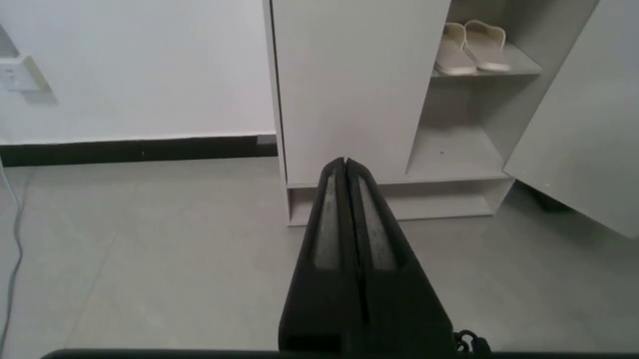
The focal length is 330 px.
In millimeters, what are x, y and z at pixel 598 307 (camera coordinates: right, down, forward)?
(547, 238, 627)

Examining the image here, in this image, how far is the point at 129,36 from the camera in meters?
0.652

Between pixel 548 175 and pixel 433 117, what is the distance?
281mm

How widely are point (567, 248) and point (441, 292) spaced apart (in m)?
0.327

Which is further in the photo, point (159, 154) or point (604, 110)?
point (159, 154)

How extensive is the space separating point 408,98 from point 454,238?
372 mm

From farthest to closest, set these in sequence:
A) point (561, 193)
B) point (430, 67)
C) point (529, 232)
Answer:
point (529, 232) > point (561, 193) > point (430, 67)

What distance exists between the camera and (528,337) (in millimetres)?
586

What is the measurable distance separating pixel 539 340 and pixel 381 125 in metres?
0.481

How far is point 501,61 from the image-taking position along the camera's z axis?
1.805 feet

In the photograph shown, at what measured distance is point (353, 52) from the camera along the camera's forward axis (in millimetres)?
449

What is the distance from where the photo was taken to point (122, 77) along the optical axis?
27.95 inches

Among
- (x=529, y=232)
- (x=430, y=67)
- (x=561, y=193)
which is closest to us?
(x=430, y=67)

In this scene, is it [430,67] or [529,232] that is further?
[529,232]

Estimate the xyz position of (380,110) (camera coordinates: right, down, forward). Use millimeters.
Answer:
(103, -120, 524)

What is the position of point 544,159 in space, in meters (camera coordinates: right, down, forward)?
(0.416, -0.047, 0.591)

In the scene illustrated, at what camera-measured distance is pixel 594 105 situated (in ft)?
1.632

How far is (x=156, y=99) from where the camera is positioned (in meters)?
0.752

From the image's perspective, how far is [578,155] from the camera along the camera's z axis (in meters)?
0.546

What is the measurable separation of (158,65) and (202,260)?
42.7cm

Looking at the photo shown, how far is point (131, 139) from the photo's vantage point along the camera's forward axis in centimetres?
82.0

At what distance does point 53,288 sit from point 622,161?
1031 millimetres

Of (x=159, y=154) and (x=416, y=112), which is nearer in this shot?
(x=416, y=112)
